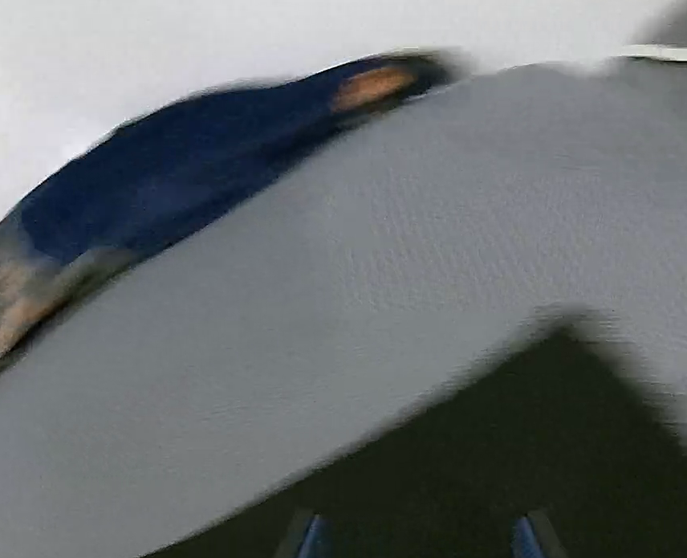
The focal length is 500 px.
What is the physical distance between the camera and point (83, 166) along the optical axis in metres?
0.443

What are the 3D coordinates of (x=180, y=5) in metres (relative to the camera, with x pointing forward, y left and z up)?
(0.435, 0.173, 0.289)

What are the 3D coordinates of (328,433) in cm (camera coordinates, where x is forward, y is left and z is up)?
(23.5, 0.8, -7.6)

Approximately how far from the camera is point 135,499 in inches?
10.15

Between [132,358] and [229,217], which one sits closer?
[132,358]

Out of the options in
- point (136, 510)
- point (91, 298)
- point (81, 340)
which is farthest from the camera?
point (91, 298)

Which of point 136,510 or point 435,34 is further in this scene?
point 435,34

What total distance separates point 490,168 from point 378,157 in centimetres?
10.4

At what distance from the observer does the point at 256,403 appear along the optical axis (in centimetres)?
26.9

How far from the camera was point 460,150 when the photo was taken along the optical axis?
375mm

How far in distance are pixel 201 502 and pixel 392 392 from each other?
119 millimetres

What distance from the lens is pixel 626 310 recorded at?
218 mm

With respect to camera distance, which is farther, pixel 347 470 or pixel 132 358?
pixel 132 358

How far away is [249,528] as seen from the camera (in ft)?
0.700

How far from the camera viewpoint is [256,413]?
264 millimetres

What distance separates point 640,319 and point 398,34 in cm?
42.2

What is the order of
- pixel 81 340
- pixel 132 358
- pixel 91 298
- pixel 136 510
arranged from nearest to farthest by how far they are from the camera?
pixel 136 510 → pixel 132 358 → pixel 81 340 → pixel 91 298

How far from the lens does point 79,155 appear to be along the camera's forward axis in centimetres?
45.9

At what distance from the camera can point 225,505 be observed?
0.751ft

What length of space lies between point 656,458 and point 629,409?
0.026 m

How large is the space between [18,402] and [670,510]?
52.8 centimetres

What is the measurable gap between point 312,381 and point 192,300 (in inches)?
6.04

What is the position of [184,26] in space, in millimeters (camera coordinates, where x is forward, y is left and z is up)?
(449, 169, 268)
